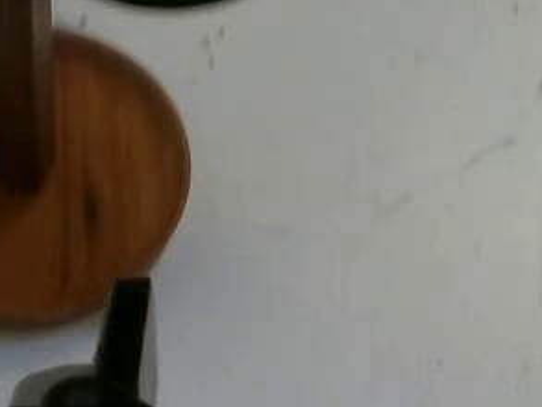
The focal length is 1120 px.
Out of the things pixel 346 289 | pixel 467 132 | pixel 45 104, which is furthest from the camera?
pixel 467 132

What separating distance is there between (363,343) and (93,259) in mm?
115

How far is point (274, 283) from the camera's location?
18.74 inches

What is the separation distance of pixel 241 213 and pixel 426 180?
0.286 feet

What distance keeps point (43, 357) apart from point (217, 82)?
0.16m

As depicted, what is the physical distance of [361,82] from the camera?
0.54 meters

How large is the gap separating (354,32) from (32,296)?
8.48 inches

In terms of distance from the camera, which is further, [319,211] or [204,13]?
[204,13]

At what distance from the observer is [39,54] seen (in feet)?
1.29

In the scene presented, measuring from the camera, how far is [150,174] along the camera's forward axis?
48.1cm

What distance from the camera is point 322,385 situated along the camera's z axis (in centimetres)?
45.5

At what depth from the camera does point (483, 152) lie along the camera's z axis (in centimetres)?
52.6

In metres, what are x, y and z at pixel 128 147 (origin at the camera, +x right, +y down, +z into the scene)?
(-0.062, -0.025, 0.486)

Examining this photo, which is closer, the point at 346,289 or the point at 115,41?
the point at 346,289

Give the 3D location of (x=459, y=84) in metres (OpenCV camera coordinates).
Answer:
(0.091, -0.058, 0.547)

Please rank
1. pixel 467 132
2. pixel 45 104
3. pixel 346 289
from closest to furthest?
pixel 45 104
pixel 346 289
pixel 467 132

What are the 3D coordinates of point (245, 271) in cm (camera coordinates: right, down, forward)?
(-1.1, 2.9, 47.7)

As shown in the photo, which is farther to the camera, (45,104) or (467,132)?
(467,132)

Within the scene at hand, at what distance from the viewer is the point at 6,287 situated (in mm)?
444

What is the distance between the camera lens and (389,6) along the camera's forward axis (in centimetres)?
56.9

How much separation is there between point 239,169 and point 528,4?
0.610 ft

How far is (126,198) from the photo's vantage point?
0.47m
